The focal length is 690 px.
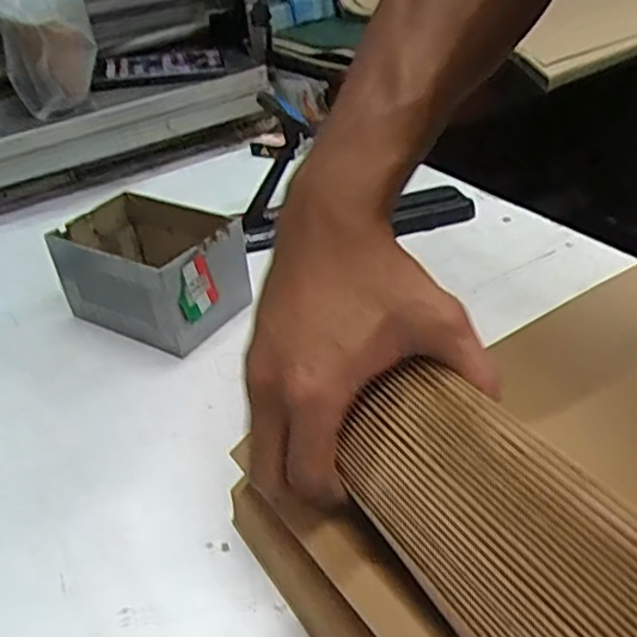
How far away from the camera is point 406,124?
0.329 meters

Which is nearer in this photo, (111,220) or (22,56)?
(111,220)

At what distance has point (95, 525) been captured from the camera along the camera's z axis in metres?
0.444

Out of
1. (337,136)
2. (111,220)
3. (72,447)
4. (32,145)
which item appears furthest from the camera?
(32,145)

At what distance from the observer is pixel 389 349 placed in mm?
300

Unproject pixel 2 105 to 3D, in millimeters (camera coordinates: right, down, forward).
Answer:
(-365, -245, 831)

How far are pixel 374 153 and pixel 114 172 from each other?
0.638 meters

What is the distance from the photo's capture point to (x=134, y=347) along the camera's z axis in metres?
0.594

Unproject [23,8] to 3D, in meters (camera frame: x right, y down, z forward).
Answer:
(-0.301, -0.314, 0.738)

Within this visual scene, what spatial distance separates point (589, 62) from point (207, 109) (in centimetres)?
47.9

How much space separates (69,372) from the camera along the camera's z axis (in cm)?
56.3

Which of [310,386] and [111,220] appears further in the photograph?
[111,220]

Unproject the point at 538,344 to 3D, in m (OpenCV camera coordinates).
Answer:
(0.156, 0.019, 0.490)

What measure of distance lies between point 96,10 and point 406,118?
697 millimetres

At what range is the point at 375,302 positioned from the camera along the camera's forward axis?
0.299 metres

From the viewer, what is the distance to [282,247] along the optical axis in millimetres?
320

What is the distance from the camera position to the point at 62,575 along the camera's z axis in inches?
16.09

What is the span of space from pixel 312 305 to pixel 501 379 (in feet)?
0.708

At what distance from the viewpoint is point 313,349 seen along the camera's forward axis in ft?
0.957

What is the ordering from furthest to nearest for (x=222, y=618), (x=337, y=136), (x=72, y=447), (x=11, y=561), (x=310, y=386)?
(x=72, y=447)
(x=11, y=561)
(x=222, y=618)
(x=337, y=136)
(x=310, y=386)

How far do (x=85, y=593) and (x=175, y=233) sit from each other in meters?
0.367

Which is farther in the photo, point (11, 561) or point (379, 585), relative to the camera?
point (11, 561)

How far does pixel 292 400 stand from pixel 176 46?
78.7 centimetres
